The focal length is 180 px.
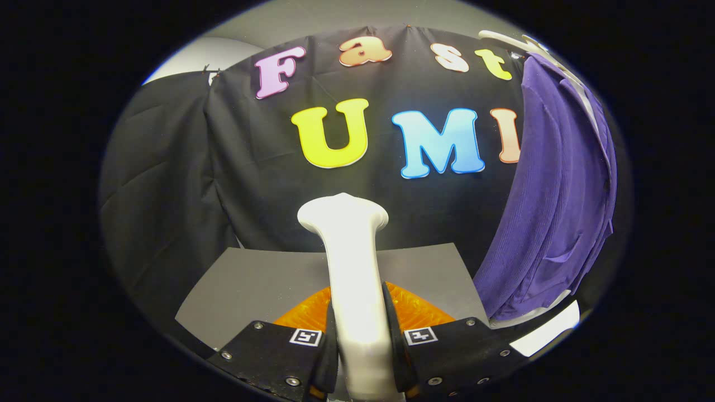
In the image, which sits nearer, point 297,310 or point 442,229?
point 297,310

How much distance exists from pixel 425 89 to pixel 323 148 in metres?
0.521

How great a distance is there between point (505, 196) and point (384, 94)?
77.8 centimetres

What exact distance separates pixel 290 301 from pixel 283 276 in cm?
6.8

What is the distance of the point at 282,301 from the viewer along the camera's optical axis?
233 millimetres

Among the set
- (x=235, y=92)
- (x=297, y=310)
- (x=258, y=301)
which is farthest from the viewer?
(x=235, y=92)

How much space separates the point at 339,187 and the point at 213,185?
1.982 ft

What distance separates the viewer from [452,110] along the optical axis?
1.896 ft

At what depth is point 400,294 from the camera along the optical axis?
11.5 cm

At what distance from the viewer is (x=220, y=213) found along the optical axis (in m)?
0.661

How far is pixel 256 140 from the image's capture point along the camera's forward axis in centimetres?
63.9

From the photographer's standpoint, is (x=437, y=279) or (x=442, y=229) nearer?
(x=437, y=279)

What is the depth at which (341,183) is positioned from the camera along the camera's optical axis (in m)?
0.772

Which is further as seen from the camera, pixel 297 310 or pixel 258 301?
pixel 258 301

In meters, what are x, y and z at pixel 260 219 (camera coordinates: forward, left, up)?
(0.786, 0.491, -0.063)

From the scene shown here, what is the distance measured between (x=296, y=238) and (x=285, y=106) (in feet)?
2.303

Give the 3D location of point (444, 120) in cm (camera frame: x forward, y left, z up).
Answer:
(60.8, -33.4, 41.0)

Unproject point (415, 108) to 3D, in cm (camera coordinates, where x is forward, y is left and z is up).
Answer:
(60.6, -21.2, 45.6)

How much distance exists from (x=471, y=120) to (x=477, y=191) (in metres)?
0.360

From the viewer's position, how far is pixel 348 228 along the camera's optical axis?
6.04 inches

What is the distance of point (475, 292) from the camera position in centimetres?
19.8

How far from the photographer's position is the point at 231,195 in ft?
2.267

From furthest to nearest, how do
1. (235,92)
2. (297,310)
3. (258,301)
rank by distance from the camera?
(235,92) > (258,301) > (297,310)
